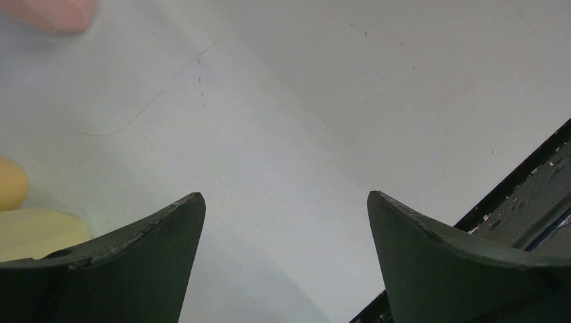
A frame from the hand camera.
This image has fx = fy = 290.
What is the depth value of the surface at (x=62, y=257)? Reply in plain English.
Answer:
The depth is 70 mm.
Taking depth into account, what's the distance between the surface at (x=74, y=173) and the surface at (x=161, y=42)? Reply in plain English.
Answer:
156 mm or so.
depth of the surface at (x=140, y=226)
Reply in plain English.
Answer:
Maybe 98 mm.
Distance of the surface at (x=262, y=45) from the lens? Reply in plain English.
Answer:
It's 297 mm away.
